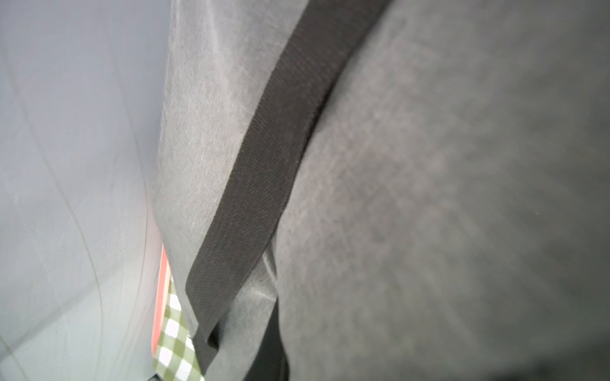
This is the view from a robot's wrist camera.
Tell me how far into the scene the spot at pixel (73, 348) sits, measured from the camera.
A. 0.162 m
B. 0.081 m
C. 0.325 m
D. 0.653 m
C
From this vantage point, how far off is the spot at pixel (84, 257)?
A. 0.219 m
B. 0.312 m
B
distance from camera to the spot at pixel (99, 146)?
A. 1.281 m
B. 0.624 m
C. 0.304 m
C
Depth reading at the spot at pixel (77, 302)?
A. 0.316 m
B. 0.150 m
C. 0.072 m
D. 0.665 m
A
